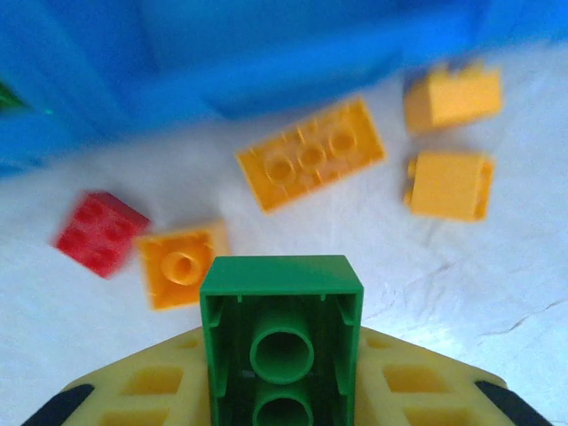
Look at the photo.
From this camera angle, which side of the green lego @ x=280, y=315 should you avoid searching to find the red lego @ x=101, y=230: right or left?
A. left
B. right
B. right
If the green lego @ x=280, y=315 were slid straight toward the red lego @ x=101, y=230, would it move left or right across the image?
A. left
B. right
A. left
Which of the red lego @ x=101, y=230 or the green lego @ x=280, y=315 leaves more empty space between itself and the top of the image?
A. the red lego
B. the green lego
B. the green lego
